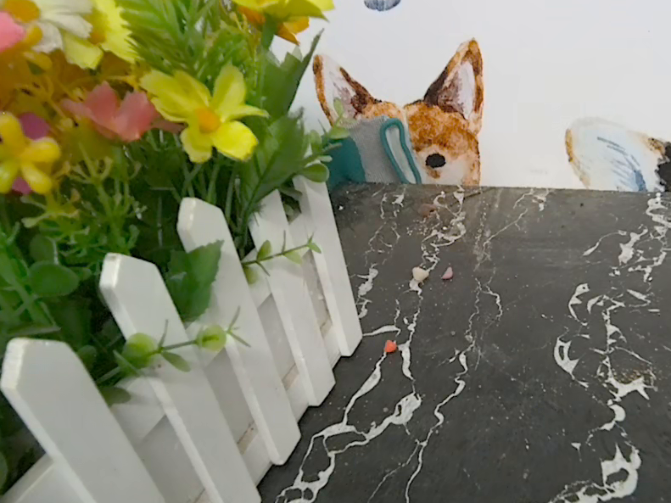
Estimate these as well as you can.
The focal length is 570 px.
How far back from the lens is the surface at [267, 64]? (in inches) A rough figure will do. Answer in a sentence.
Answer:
The surface at [267, 64] sits 8 inches from the camera.
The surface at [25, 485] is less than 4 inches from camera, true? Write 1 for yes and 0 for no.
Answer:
0
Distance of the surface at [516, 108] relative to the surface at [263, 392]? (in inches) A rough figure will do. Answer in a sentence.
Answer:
A string stretched from the surface at [263, 392] to the surface at [516, 108] would measure 13 inches.
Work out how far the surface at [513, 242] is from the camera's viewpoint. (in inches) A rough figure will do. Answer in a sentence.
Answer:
The camera is separated from the surface at [513, 242] by 15 inches.
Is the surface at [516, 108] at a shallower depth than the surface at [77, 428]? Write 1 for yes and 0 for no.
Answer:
0
